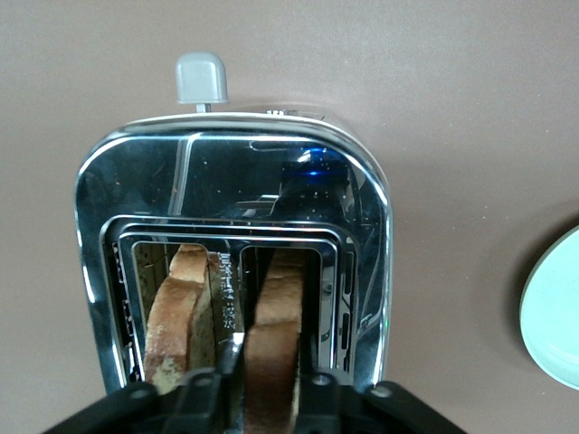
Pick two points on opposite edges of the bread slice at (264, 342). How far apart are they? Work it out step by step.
True span: about 2.2 cm
Edges: (245, 341), (299, 344)
Apparent span = sqrt((299 - 245)^2 + (344 - 341)^2) = 54 px
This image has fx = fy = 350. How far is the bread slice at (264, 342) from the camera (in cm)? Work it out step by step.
Distance from the camera = focal length * true span / apparent span = 350 * 2.2 / 54 = 14.3 cm
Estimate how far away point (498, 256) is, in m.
0.333
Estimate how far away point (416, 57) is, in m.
0.288
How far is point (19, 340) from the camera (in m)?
0.428
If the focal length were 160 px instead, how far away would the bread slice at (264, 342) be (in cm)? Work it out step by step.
Distance from the camera = focal length * true span / apparent span = 160 * 2.2 / 54 = 6.5 cm
